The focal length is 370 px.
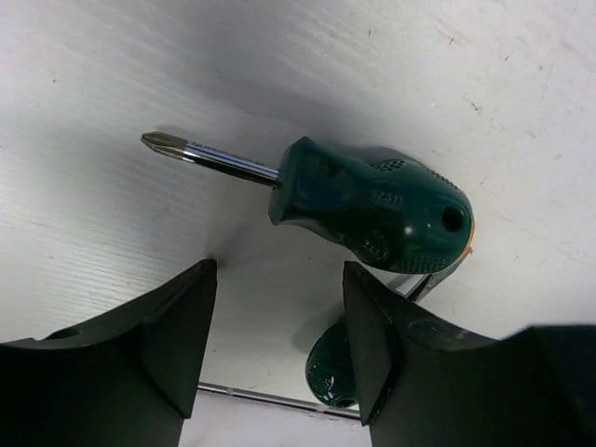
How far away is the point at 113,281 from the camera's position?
15.3 cm

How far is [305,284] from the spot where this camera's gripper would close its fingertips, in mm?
18

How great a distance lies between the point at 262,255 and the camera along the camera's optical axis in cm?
14.7

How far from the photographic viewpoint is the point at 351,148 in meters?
0.117

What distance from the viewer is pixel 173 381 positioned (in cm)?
9.7

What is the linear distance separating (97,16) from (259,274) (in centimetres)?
10.3

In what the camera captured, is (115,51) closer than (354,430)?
Yes

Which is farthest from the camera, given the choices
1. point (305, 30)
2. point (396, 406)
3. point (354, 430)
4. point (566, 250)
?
point (354, 430)

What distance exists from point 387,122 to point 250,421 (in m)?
0.223

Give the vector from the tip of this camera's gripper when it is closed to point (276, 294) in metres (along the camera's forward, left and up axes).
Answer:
(0.014, 0.001, -0.014)

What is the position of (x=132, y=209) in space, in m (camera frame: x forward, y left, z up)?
(0.130, 0.056, 0.006)

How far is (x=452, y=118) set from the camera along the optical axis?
112mm

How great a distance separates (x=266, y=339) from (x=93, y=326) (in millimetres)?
118

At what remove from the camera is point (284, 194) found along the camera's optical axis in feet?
0.358

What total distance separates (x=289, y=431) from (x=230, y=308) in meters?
0.149

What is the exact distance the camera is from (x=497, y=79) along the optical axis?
0.104 m

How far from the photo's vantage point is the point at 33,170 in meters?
0.117

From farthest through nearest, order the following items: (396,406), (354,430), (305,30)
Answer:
(354,430)
(305,30)
(396,406)

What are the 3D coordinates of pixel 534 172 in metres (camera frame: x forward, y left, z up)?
(0.126, -0.085, 0.019)

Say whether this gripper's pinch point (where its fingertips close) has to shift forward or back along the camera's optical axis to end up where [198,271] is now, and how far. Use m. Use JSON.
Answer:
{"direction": "back", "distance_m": 0.023}

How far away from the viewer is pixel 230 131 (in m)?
0.112

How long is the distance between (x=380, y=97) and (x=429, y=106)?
0.052 ft

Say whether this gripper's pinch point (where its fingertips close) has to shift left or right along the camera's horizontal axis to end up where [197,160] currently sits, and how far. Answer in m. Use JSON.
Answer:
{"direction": "left", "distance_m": 0.024}

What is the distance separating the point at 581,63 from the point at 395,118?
0.053 metres

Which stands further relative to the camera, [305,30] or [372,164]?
[372,164]

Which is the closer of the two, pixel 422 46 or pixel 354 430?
pixel 422 46

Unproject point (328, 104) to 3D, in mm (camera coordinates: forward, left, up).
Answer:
(107, -11, 36)
